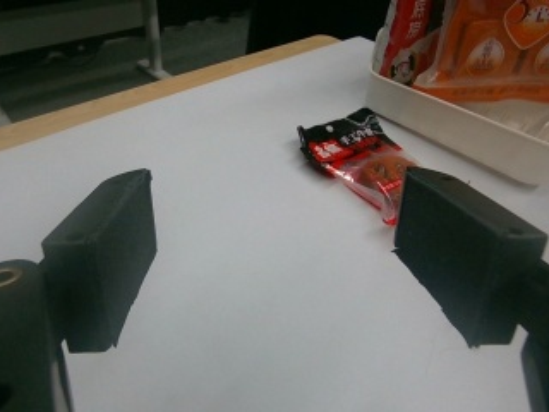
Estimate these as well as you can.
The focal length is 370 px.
What is the distance between the camera and the packet near (357, 158)? Answer: 37.4 cm.
Point (30, 179) — depth? Answer: 31.5 cm.
Give the depth of point (458, 18) relative to the camera. Answer: 37.5 cm.
How far is the packet near (357, 158) located from point (380, 333)? Answer: 18.0 cm.
At what distance from the camera does point (380, 333) appear? Answer: 25.2 cm.
